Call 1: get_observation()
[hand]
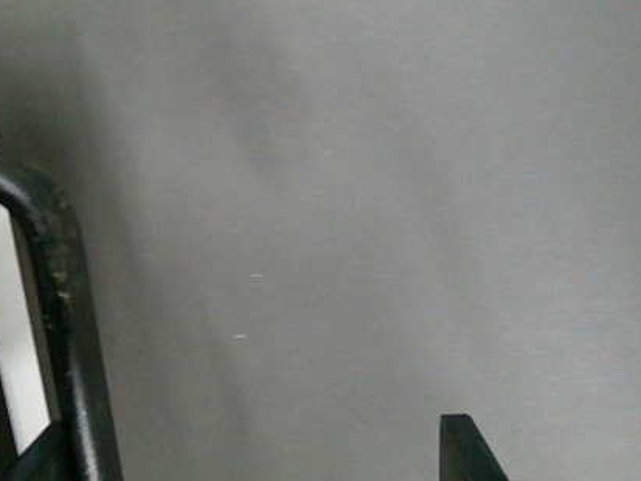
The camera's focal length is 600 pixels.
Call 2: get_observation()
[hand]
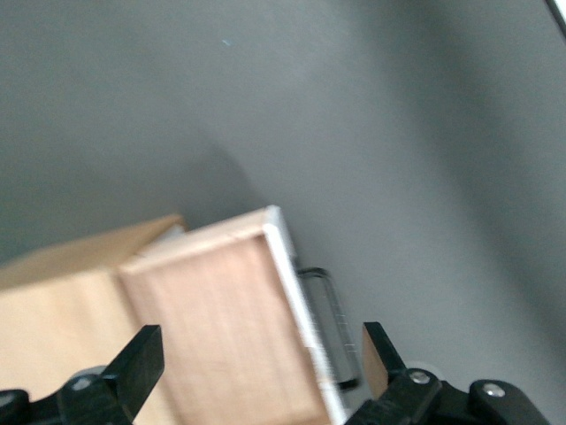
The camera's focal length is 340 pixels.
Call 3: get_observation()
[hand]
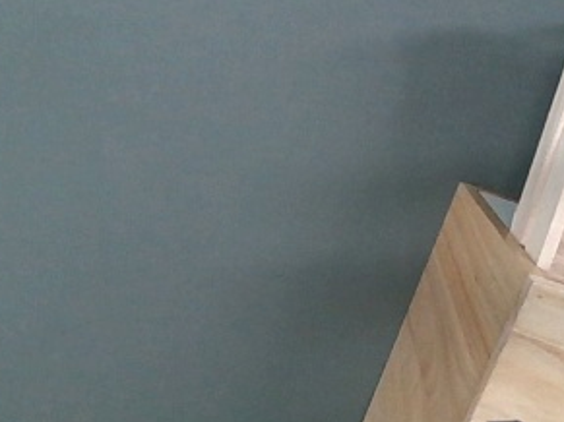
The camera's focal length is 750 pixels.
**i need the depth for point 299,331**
64.9 cm.

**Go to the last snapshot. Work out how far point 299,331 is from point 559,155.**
29.0 cm.

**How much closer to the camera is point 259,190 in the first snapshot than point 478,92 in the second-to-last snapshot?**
18.1 cm.

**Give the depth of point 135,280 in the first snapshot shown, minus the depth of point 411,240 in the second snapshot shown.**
-22.6 cm.

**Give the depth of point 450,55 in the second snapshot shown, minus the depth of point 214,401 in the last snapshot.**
-22.6 cm.

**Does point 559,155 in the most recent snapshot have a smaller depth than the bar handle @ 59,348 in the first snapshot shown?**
No.

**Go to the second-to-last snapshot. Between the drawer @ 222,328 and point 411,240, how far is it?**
30.2 cm.

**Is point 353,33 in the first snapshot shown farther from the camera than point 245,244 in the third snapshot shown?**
No.

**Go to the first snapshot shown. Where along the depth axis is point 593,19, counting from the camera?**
25.2 cm.

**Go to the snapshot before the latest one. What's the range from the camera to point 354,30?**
44.8 cm.

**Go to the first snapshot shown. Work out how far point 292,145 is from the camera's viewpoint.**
27.1 cm.

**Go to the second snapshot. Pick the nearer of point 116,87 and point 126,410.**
Point 126,410.

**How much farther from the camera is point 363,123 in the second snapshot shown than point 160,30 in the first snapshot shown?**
21.8 cm.

